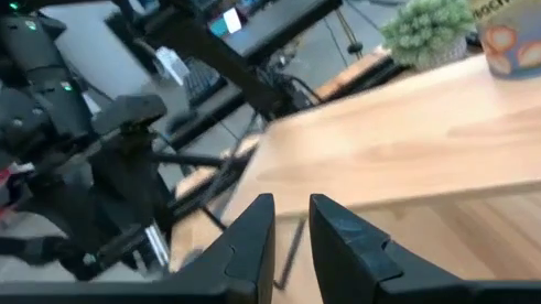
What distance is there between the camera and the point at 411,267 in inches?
2.50

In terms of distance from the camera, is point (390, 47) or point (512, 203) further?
point (390, 47)

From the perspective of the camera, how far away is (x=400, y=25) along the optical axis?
0.63m

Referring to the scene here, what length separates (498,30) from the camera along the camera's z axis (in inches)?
12.14

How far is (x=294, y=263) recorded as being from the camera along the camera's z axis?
0.52m

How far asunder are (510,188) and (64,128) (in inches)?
13.33

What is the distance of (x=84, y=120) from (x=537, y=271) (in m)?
0.43

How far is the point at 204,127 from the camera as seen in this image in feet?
3.51

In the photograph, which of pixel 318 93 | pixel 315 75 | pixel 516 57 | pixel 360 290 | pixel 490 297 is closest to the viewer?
pixel 490 297

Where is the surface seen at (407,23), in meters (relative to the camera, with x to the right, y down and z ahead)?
(0.239, -0.225, 0.624)

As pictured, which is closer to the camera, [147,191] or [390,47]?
[147,191]

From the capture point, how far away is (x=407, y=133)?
1.193 ft

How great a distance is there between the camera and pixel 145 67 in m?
4.97

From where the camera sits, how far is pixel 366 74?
79.5 cm

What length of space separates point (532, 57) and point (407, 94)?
0.408ft

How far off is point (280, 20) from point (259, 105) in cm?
49.7

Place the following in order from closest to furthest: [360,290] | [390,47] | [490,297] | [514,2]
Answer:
[490,297] < [360,290] < [514,2] < [390,47]

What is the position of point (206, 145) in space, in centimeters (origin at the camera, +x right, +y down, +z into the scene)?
(-19.8, -1.9, 109.8)

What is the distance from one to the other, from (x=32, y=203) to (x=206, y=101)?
88.6cm

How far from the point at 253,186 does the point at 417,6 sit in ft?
1.43

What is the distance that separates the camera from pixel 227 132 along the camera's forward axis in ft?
3.59

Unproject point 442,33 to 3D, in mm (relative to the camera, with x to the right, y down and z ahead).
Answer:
(289, -200, 601)
